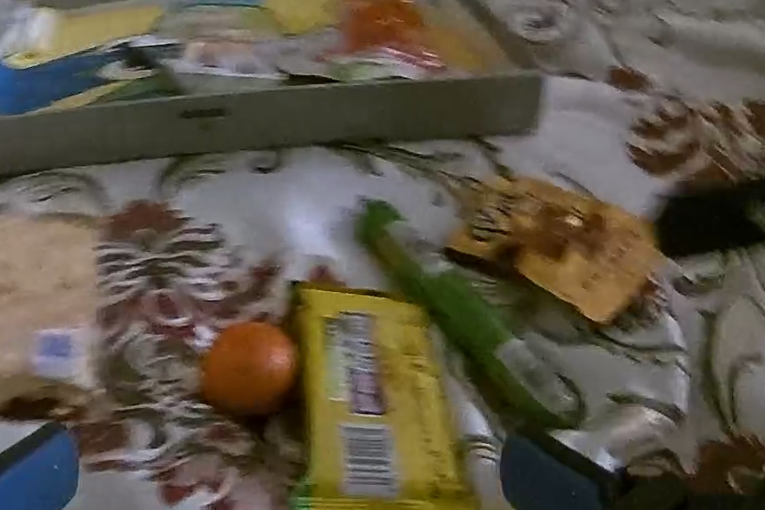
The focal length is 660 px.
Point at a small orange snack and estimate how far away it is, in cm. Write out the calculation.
Pixel: (249, 366)
Opposite edges: (200, 369), (297, 369)
Apparent size = 297 − 200 = 97 px
Physical size ≈ 3.4 cm
Depth = focal length × physical size ÷ apparent size = 660 × 3.4 ÷ 97 = 23.1 cm
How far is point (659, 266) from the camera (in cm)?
26.8
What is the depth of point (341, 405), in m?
0.215
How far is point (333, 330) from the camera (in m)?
0.245
